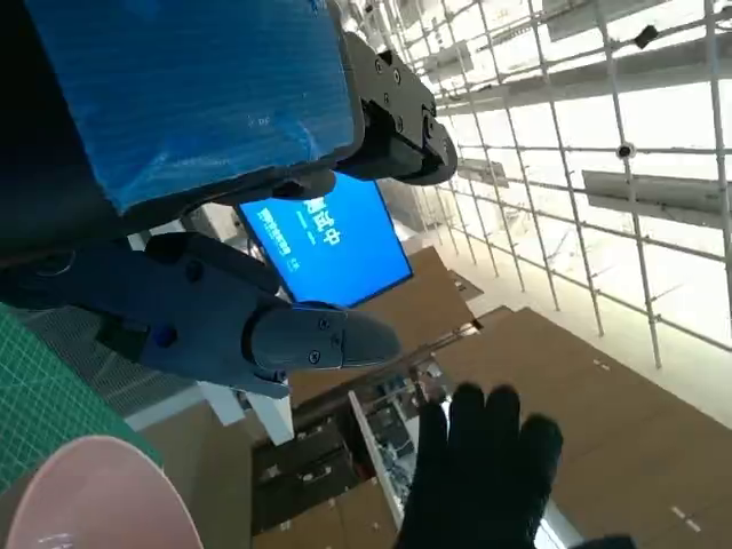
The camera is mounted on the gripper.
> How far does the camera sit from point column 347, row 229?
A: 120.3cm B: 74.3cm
A
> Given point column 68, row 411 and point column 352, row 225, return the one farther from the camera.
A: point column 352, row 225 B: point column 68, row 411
A
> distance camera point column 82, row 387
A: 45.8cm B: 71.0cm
A
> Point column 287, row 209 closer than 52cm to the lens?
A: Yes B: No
B
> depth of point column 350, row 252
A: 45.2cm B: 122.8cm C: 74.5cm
B
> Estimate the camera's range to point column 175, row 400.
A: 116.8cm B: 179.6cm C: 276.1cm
A
